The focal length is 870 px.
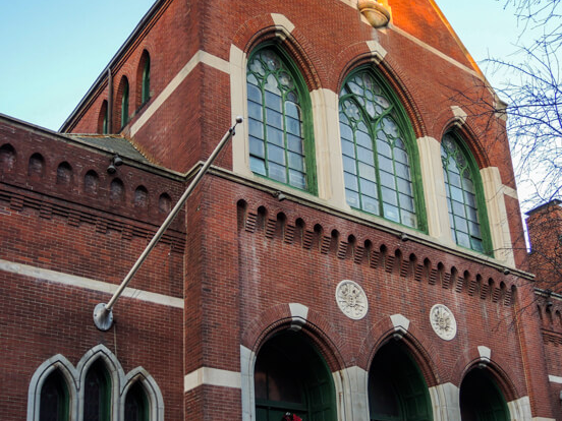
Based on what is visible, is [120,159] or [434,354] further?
[434,354]

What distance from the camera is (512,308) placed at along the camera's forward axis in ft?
67.7

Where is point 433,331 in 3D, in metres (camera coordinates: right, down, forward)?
(3.22, 2.55, 18.46)

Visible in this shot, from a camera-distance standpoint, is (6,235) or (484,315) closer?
(6,235)

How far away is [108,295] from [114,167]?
2336mm

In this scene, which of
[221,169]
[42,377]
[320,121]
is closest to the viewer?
[42,377]

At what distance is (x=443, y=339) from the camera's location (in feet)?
61.1

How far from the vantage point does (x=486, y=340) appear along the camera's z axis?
19613mm

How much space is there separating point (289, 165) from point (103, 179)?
430 centimetres

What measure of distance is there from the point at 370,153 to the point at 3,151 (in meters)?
8.69

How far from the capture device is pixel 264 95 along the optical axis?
1833 centimetres

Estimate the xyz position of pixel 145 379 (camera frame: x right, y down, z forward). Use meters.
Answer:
(-2.22, 2.77, 14.31)

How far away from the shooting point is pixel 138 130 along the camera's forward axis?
19.4 meters

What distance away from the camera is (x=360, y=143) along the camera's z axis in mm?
19808

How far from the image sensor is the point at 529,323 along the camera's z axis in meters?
20.8

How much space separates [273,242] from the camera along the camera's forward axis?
647 inches

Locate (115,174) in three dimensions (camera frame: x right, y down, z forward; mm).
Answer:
(-2912, -637, 15376)

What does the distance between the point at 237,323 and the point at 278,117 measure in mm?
5177

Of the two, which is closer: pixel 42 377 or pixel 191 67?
pixel 42 377

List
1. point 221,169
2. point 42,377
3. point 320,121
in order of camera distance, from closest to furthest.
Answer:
1. point 42,377
2. point 221,169
3. point 320,121

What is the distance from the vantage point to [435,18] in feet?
77.2

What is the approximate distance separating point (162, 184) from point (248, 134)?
2332 mm

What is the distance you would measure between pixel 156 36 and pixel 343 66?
426cm
